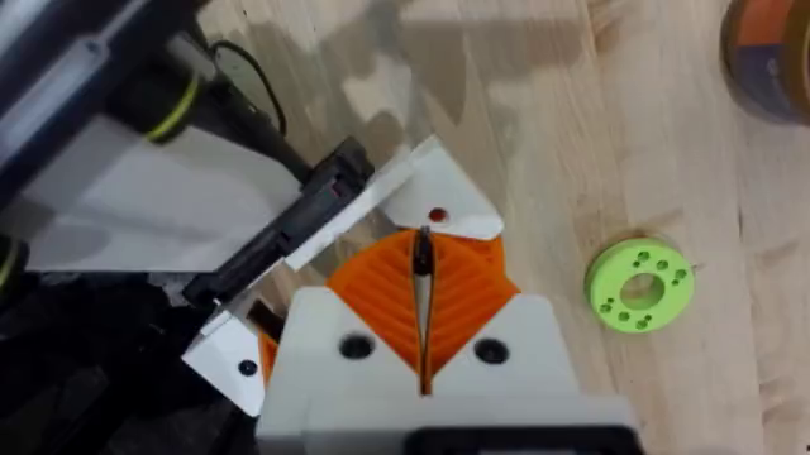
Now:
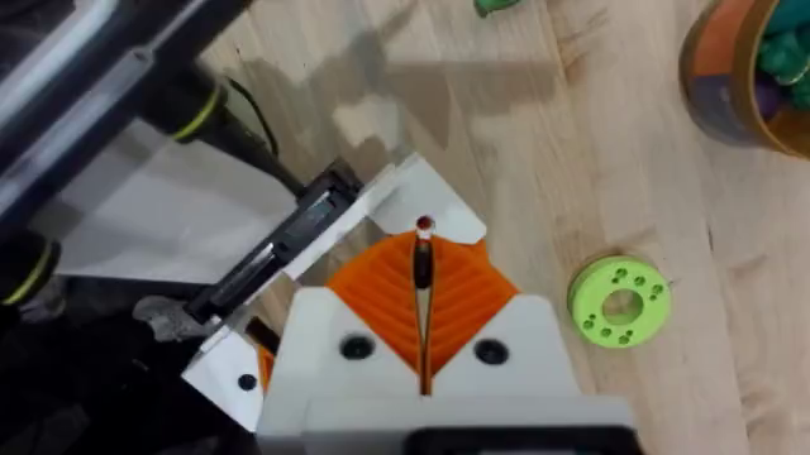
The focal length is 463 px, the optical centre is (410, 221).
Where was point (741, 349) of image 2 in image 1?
[764, 337]
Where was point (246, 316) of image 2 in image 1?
[248, 300]
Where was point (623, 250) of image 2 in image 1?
[646, 233]
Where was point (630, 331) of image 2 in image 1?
[649, 316]
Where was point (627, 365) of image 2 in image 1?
[643, 350]
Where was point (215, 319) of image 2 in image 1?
[217, 301]
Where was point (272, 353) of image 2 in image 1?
[275, 341]
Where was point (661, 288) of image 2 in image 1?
[684, 273]
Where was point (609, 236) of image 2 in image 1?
[632, 218]
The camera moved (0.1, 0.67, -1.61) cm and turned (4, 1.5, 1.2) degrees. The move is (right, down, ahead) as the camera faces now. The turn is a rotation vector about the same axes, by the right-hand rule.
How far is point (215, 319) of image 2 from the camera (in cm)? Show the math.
Same point in image 1: (217, 301)
Lens distortion: small
With the camera's turn undone = (217, 301) rotated by (-4, -1.5, -1.2) degrees = (202, 340)
Parallax in y = 340 - 319 = 21 px
Pixels from centre = 340 - 221 = 119 px
Depth = (focal length * move down - pixels from centre * move ahead) / parallax = (463 * 0.67 - 119 * (-1.61)) / 21 = (310.21 - (-191.59)) / 21 = 501.8 / 21 = 23.9 cm
